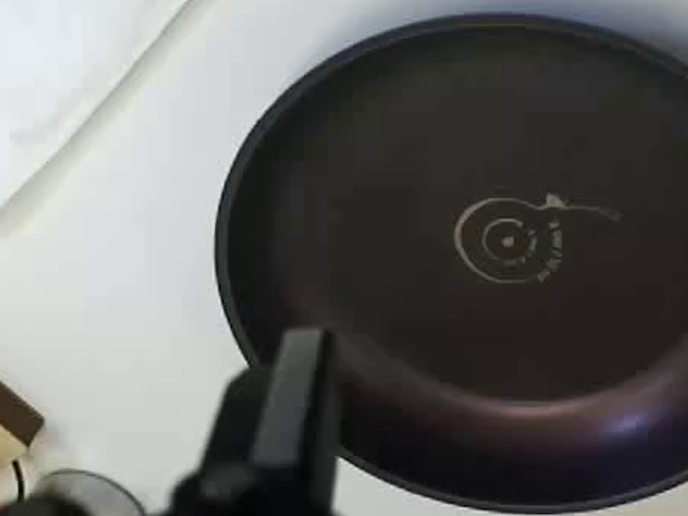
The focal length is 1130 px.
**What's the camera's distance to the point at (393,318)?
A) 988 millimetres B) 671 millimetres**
B

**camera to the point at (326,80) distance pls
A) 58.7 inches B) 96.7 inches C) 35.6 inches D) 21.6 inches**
D

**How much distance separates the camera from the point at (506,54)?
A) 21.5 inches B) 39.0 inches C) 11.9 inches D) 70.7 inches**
A

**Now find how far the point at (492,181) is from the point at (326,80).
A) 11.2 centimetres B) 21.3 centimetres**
A

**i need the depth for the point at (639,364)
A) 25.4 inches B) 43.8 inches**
A

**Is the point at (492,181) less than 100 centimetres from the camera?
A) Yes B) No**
A

